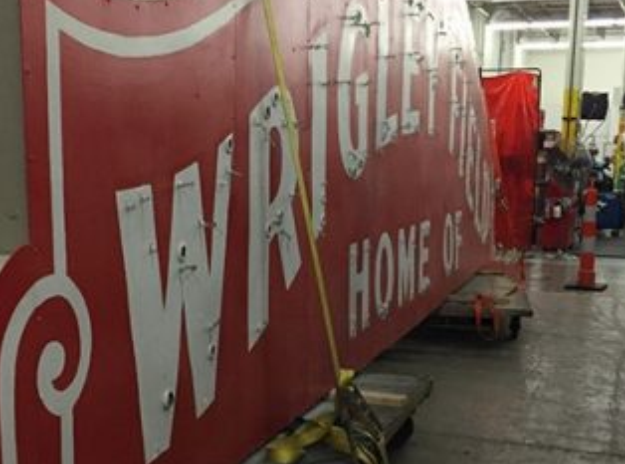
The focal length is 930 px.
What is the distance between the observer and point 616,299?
984cm

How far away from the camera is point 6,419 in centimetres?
188

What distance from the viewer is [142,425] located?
2495mm

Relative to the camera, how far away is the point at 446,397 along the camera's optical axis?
5.80 m

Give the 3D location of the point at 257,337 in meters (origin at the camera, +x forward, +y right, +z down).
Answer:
(3.31, -0.20, 0.38)

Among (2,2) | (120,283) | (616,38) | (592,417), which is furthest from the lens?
(616,38)

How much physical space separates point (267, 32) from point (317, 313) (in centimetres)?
124

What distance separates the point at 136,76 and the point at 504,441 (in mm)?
3285

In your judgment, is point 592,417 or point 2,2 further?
point 592,417

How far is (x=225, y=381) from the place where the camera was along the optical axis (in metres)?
3.06

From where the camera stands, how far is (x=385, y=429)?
3828 millimetres

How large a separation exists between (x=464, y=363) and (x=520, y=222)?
598cm

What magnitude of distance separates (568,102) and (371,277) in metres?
7.27

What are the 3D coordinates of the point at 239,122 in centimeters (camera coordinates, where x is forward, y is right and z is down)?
(309, -24, -35)

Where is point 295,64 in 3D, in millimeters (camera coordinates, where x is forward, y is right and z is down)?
(3610, -65, -631)

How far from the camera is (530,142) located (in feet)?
39.0

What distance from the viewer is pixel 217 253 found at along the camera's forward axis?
294cm

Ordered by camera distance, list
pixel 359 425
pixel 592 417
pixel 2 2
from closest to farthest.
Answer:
pixel 2 2, pixel 359 425, pixel 592 417

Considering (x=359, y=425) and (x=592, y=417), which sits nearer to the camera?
(x=359, y=425)

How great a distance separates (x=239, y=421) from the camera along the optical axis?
319 cm

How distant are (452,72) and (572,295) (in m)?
4.26

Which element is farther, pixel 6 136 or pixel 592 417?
pixel 592 417

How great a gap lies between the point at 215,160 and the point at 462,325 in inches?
210
